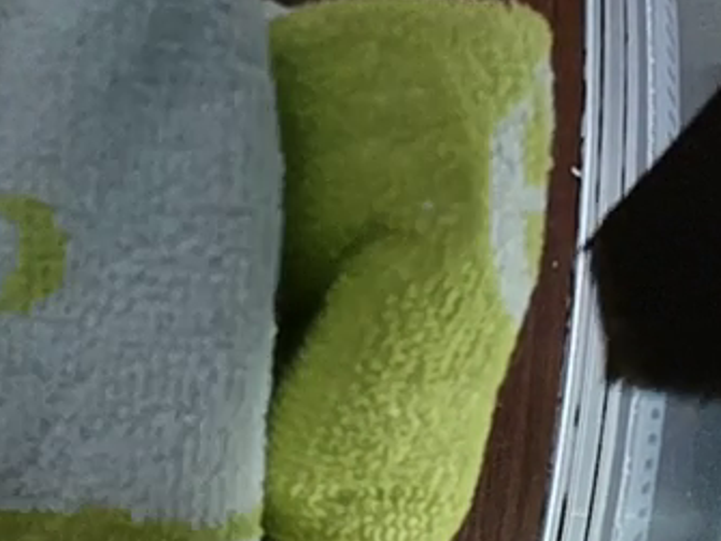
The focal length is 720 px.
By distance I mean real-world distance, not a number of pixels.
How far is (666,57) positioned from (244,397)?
30.7 centimetres

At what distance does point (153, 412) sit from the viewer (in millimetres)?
62

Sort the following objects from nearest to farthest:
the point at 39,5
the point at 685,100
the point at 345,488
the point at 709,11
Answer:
the point at 39,5 < the point at 345,488 < the point at 685,100 < the point at 709,11

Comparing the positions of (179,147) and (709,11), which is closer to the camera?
(179,147)

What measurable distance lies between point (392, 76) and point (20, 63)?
0.04m

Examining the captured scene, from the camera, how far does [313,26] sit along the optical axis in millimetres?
74

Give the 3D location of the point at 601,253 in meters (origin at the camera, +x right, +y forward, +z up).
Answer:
(0.021, 0.062, 0.001)

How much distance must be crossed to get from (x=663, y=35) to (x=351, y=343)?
30.0 centimetres

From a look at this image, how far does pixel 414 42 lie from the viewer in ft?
0.23

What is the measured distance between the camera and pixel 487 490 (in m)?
0.17

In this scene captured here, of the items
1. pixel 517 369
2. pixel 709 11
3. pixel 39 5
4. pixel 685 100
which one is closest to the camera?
pixel 39 5

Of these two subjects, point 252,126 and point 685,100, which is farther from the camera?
point 685,100

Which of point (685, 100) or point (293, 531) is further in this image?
point (685, 100)

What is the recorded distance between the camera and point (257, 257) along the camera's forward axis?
6.7 centimetres

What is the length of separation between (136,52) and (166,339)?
25mm

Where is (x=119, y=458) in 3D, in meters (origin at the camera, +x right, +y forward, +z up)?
(-0.021, 0.060, -0.017)

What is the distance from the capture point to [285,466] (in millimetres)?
75

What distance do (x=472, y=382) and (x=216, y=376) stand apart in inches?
1.11

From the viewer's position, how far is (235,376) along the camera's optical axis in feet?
0.22

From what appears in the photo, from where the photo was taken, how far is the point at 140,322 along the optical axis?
61 millimetres

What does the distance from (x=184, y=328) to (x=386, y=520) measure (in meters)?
0.03

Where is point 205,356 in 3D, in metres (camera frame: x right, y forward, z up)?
(-0.014, 0.064, -0.008)

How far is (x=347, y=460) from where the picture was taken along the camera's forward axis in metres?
0.07
